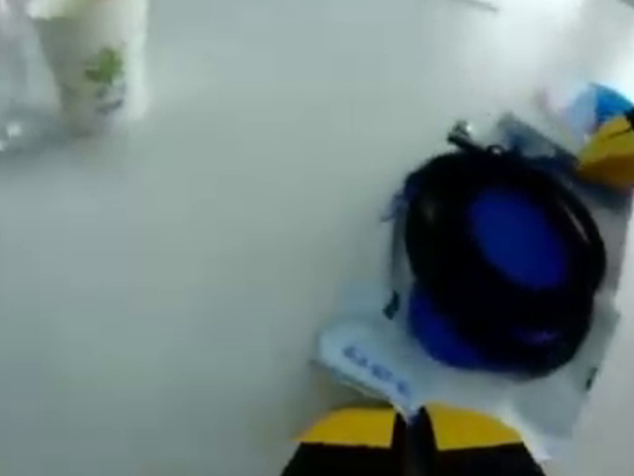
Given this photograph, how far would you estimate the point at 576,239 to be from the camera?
0.571 ft

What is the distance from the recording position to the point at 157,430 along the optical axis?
12.2 centimetres

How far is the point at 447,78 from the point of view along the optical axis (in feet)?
0.869

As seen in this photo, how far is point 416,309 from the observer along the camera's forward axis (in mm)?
150

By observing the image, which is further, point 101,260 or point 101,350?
point 101,260

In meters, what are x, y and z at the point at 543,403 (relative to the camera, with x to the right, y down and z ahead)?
(0.091, 0.071, 0.132)

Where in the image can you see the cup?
(90, 39)

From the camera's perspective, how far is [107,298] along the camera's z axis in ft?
0.482

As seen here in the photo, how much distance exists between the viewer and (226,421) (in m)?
0.128

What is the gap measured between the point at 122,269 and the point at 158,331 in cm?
3.4

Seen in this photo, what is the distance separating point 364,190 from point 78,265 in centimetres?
14.4

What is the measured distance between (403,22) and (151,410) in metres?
0.345

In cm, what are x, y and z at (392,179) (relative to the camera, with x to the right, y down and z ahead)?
(3.9, -3.1, 19.9)

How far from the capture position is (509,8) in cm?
40.3

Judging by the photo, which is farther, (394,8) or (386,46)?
(394,8)

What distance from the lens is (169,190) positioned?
0.590ft

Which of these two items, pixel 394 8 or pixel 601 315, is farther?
pixel 394 8

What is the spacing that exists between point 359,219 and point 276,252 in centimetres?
4.2
